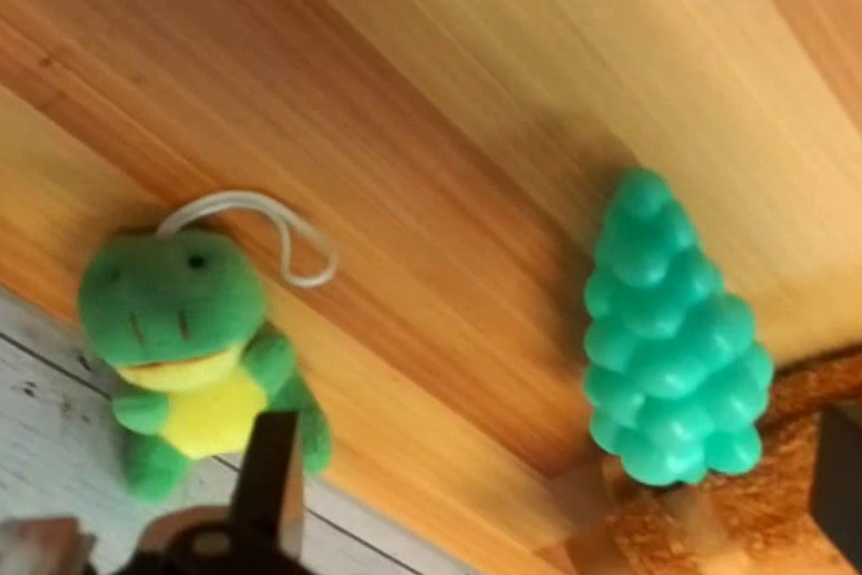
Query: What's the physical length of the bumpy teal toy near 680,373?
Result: 60 millimetres
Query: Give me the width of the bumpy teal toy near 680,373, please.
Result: 33 millimetres
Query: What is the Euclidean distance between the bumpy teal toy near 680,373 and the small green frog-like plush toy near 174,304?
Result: 104 millimetres
